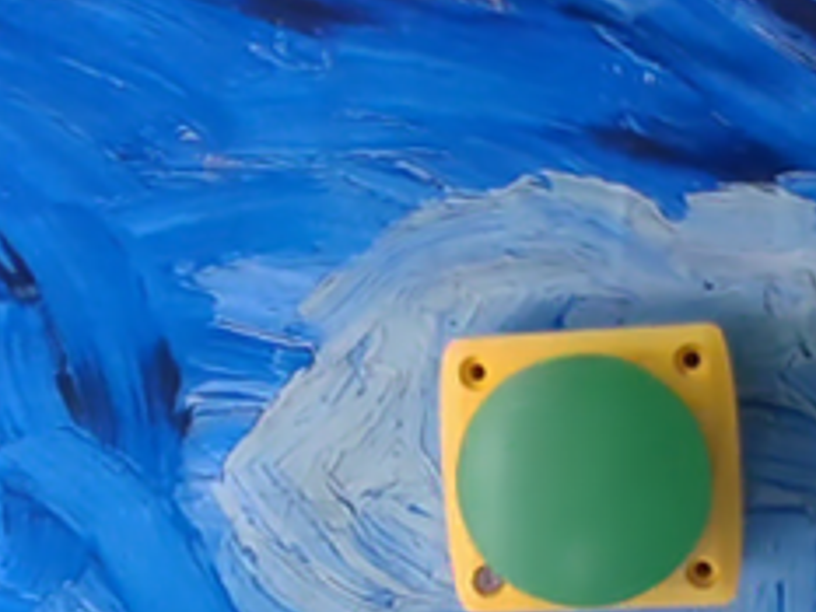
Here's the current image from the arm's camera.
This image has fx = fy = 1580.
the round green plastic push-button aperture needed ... 0.058 m
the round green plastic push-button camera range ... 0.362 m
